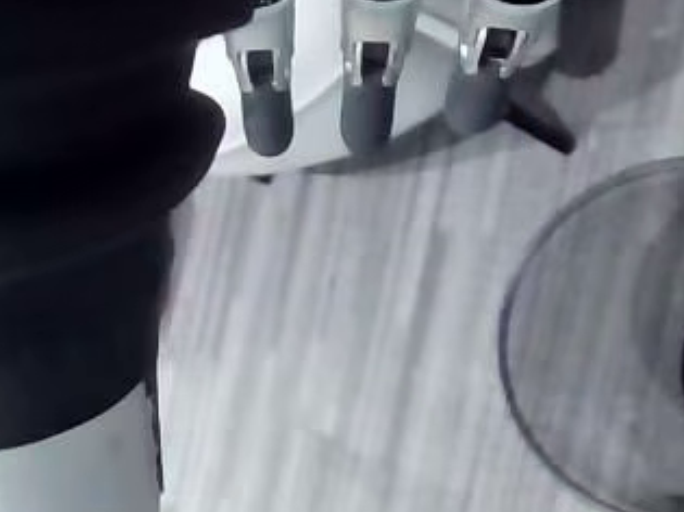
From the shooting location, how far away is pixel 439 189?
898mm

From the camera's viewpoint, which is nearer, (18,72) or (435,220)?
(18,72)

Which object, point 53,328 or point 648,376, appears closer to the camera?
point 53,328

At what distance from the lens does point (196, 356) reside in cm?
134.7

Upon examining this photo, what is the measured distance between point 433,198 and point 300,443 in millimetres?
438

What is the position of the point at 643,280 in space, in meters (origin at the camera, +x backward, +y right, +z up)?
(-0.665, 0.293, -0.024)

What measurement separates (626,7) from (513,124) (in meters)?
0.163

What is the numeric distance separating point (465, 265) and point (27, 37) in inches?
32.19

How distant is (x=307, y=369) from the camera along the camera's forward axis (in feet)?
3.437

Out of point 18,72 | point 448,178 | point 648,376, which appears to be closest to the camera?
point 18,72

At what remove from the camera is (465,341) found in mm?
818

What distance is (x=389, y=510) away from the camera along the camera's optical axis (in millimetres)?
860

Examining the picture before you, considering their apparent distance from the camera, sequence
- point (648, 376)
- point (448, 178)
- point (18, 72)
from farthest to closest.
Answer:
point (448, 178) → point (648, 376) → point (18, 72)

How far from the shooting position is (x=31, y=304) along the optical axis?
0.166ft

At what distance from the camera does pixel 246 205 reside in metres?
1.305

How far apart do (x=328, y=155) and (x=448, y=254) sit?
233 millimetres

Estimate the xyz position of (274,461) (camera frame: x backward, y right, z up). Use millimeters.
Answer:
(-1071, -112, -338)

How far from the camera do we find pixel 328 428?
98.3cm

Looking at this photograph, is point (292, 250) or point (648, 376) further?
point (292, 250)

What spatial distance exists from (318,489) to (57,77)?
99.9cm

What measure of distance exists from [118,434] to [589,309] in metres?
0.698

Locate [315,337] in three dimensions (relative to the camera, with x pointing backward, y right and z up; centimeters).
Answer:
(-104.8, -4.3, -12.9)

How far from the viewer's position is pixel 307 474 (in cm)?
100.0
